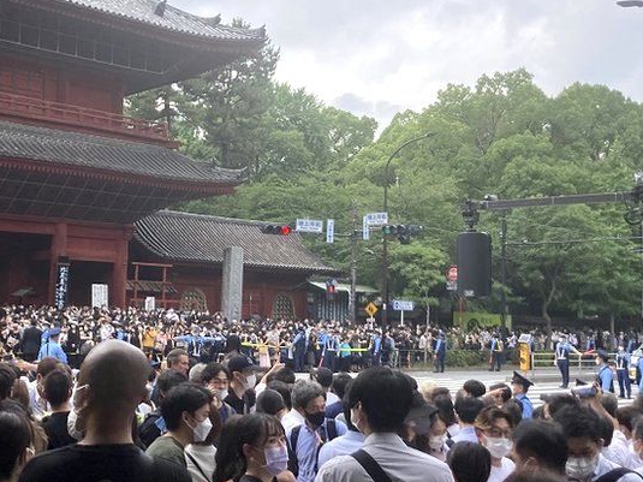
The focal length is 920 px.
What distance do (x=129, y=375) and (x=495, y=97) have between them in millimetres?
57407

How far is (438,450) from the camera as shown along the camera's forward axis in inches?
243

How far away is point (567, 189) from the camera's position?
48.9 meters

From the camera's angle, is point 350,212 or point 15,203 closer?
point 15,203

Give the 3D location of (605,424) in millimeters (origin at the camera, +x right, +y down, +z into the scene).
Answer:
(1583, 1034, 5360)

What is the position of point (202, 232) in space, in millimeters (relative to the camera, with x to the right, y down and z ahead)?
(-5076, -361, 39065)

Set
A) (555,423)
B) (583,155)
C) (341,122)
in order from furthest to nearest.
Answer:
(341,122) → (583,155) → (555,423)

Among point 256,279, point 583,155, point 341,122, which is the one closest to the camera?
point 256,279

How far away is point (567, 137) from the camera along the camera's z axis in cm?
5600

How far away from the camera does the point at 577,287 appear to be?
4967 centimetres

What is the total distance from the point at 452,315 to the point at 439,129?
1254cm

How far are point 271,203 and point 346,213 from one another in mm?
4397

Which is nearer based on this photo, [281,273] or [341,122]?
[281,273]

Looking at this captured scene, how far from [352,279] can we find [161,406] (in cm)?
3316

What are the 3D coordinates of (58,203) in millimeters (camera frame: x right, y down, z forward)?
(-8630, -1228, 29616)

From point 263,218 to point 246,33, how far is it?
53.7 ft

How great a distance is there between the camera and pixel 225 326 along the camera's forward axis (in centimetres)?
3151

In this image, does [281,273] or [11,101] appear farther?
[281,273]

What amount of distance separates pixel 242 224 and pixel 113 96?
11181 millimetres

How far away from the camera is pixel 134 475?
2.72 m

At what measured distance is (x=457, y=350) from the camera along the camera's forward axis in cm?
4090

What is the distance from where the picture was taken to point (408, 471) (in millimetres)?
3783

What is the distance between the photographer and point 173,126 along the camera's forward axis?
189 ft
